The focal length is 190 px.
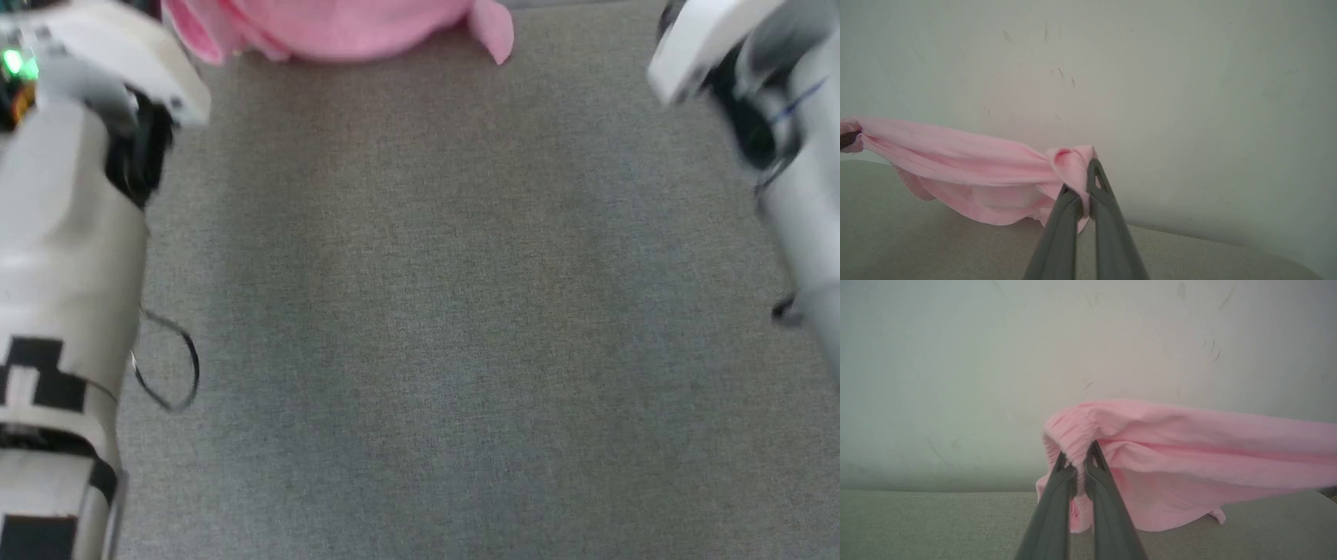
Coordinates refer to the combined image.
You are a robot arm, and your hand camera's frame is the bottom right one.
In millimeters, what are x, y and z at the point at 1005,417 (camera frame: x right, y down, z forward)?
(-130, -18, 295)

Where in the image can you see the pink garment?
(1189, 455)

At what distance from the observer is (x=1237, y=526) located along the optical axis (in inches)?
10.99

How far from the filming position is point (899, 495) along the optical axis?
21.2cm

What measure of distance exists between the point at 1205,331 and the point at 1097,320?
14.1cm

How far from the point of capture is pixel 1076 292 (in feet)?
0.664

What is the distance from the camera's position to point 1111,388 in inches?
11.04

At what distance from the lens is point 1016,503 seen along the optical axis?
0.238 metres

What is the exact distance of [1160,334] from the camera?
0.783 feet

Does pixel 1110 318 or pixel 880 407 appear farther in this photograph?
pixel 880 407

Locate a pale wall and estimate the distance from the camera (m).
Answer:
(995, 358), 0.238 m

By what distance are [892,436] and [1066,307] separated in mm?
346

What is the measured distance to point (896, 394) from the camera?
0.255 meters

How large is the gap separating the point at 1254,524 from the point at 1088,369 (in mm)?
356

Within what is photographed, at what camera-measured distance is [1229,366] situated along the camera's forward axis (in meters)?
0.275

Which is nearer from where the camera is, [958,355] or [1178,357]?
[958,355]

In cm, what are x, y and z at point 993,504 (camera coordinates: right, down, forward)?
(-11.7, 9.3, 23.0)

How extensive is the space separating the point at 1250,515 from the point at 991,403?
45.4 cm
